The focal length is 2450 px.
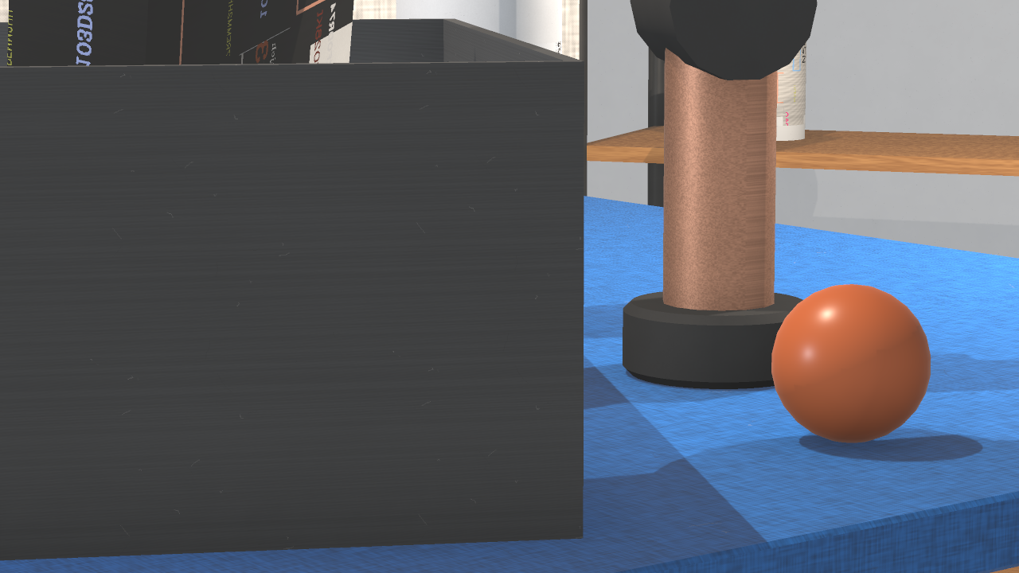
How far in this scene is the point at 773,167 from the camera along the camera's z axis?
3.842ft

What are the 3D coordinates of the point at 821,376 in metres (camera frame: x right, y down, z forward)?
(0.128, 0.037, 1.004)

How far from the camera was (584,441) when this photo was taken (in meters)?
1.039

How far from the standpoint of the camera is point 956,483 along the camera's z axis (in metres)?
0.960

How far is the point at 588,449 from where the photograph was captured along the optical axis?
1024 millimetres

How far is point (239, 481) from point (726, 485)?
0.206 m

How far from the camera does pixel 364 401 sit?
85.8cm

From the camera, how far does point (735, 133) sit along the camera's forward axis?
1152 mm

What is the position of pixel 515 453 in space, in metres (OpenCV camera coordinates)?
(0.002, 0.059, 0.868)

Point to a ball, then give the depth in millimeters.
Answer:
(851, 363), 1000 millimeters

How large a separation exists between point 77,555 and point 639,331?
38.8 centimetres

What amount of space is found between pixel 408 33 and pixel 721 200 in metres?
0.182

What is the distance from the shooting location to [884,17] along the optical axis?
4326mm

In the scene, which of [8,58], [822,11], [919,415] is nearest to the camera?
[8,58]

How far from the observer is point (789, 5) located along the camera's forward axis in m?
1.136

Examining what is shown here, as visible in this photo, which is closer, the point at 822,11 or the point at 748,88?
the point at 748,88

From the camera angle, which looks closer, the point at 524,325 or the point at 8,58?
the point at 524,325
